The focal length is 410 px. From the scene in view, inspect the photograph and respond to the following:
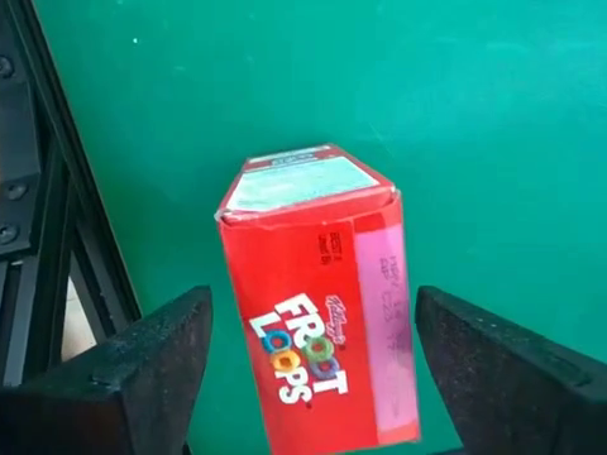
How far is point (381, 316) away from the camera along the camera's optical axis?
10.1 cm

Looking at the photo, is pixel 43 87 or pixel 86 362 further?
pixel 43 87

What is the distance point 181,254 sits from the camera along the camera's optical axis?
0.733ft

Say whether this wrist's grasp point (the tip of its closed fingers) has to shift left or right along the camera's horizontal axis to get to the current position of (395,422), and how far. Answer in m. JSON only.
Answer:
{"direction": "right", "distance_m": 0.021}

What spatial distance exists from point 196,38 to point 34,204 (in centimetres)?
10.4

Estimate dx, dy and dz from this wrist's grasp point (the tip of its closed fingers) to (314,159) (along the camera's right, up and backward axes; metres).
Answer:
(0.001, 0.047, -0.053)

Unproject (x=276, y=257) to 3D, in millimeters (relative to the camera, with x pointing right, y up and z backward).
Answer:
(-6, -7, -95)

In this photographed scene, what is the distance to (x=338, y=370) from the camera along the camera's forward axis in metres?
0.10

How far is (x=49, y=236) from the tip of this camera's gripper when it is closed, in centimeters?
11.5

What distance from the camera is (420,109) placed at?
8.23 inches

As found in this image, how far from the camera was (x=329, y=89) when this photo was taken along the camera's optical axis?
0.20 meters

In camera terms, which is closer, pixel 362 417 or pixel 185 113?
pixel 362 417

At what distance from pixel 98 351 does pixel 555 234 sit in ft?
0.80

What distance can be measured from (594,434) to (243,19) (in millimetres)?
194

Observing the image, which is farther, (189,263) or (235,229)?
(189,263)

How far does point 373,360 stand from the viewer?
0.341 ft

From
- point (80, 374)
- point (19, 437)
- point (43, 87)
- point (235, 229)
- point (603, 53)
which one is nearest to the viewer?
point (19, 437)

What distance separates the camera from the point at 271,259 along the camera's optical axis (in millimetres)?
95

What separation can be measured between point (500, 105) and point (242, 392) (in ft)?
0.72

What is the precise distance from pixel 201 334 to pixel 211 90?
0.461ft

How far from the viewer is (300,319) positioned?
9.9 centimetres

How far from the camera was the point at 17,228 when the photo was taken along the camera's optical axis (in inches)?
5.78

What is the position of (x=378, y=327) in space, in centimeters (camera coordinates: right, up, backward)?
(1.8, -2.5, -10.2)

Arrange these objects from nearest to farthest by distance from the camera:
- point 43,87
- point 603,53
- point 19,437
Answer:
point 19,437 → point 43,87 → point 603,53

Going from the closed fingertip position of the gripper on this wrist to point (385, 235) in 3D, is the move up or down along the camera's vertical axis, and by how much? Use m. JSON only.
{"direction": "up", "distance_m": 0.018}

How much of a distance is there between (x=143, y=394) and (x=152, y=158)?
164 mm

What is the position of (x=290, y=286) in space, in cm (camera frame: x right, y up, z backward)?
(-0.3, -1.4, -9.7)
